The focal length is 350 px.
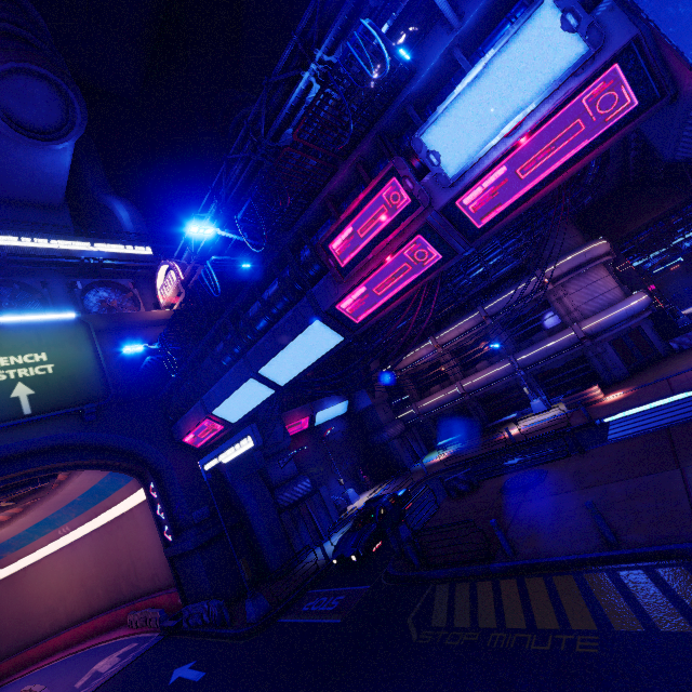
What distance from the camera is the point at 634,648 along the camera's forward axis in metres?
6.09

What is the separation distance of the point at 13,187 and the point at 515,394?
152 ft

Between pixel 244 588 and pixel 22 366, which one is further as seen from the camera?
pixel 244 588

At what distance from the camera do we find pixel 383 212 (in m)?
9.73

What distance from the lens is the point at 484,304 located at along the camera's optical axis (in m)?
27.8

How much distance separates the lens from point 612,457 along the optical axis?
13.1 metres

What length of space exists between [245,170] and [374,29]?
49.9 feet

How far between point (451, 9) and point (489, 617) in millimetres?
14198

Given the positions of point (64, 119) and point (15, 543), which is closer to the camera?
point (64, 119)

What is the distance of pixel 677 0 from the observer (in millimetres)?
5805

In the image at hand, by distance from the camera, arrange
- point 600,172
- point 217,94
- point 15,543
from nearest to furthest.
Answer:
point 600,172, point 15,543, point 217,94

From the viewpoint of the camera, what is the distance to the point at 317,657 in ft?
34.3

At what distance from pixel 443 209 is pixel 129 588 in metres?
35.0

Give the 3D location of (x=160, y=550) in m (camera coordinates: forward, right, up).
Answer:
(24.77, -13.27, -14.67)

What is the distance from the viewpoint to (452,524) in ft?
36.4

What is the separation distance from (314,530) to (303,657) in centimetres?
1083

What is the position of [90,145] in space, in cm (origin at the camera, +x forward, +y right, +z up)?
(3812, -2818, 2210)

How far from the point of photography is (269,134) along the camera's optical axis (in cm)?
1894

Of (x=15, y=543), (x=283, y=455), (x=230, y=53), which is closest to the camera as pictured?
(x=283, y=455)

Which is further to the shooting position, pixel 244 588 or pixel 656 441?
pixel 244 588

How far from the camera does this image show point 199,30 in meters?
47.3

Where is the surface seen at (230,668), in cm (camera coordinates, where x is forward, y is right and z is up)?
(1239, -412, -1156)

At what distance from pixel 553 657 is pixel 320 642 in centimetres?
747
